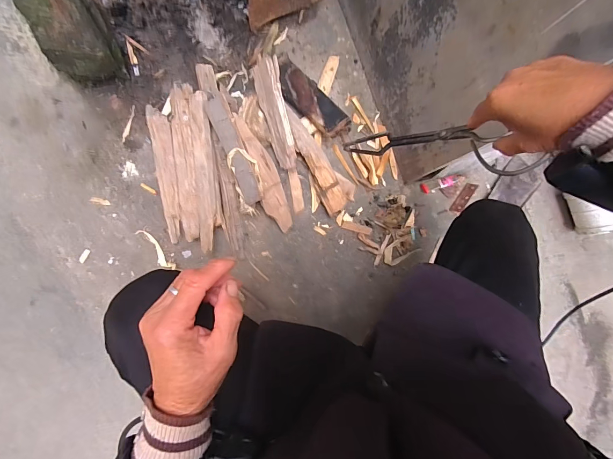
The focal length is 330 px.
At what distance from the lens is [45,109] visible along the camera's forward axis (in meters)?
0.621

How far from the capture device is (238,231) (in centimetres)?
62.9

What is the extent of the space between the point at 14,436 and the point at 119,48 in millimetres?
700

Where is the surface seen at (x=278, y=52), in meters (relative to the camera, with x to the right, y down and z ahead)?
(-0.056, -0.356, 0.672)

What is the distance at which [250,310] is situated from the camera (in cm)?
63.9

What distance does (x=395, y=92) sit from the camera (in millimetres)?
602

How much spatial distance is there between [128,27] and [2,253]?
0.476 m

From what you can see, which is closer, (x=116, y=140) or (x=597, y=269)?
(x=116, y=140)

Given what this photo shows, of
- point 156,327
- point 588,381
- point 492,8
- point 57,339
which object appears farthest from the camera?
point 588,381

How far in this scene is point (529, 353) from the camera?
39.5 cm

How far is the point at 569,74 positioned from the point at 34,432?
0.831 m

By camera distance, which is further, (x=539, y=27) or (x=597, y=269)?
(x=597, y=269)

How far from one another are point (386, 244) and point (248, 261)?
0.274 m

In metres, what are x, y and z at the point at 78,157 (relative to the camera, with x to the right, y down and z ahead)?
(-0.428, -0.136, 0.627)

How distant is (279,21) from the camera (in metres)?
0.675

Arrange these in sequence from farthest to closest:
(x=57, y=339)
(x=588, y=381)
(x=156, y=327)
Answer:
(x=588, y=381) > (x=57, y=339) > (x=156, y=327)

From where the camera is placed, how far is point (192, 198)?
1.945ft

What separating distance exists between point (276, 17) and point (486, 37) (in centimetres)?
42.9

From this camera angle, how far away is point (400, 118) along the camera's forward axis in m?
0.614

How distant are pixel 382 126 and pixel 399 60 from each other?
0.441 ft

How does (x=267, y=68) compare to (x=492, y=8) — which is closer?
(x=492, y=8)

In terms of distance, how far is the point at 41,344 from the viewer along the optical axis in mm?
568

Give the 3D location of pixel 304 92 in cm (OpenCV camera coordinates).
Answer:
(-0.5, -26.1, 63.4)
